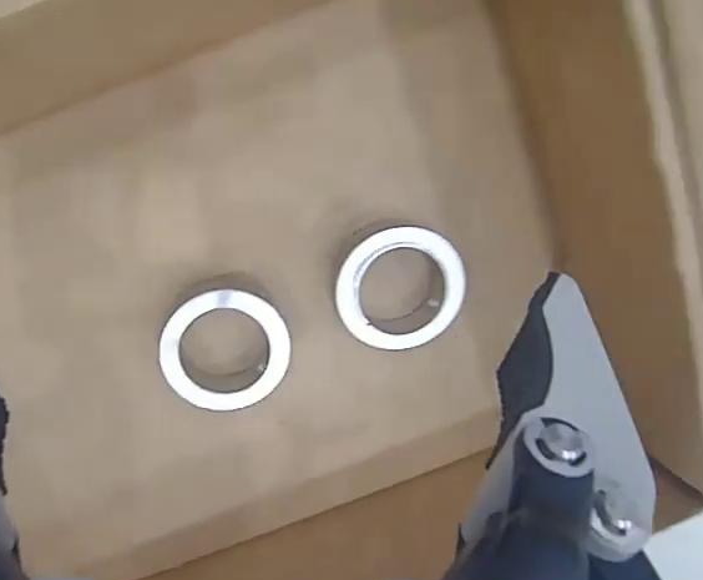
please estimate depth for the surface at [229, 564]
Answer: 26.2 cm
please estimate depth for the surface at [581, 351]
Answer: 11.2 cm
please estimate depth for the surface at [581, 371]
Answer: 10.8 cm
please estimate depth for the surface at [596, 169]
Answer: 21.4 cm
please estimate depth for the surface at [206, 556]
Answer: 26.7 cm
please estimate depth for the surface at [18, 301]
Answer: 21.3 cm
